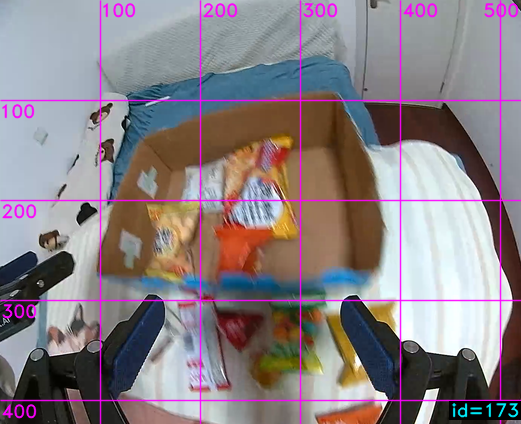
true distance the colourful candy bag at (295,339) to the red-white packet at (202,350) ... 11.7 centimetres
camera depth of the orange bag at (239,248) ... 25.9 centimetres
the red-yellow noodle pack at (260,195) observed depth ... 29.7 centimetres
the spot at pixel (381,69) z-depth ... 117.6 centimetres
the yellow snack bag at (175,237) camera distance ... 29.1 centimetres
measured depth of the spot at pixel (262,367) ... 22.4 centimetres
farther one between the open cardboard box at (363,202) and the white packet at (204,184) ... the white packet
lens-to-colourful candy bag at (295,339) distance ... 23.1 centimetres
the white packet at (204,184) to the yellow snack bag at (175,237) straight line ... 9.6 centimetres
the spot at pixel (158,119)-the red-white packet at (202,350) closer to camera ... the red-white packet at (202,350)
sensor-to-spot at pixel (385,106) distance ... 141.8 centimetres
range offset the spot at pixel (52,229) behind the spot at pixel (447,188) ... 34.9 centimetres
